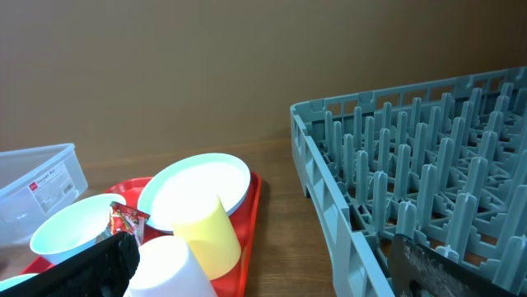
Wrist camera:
| closer to fingertips, the white cup at 169,275 vs the red tray at 229,285 | white cup |
| the yellow cup at 202,225 ahead of fingertips along the tool axis (cm) | 15 |
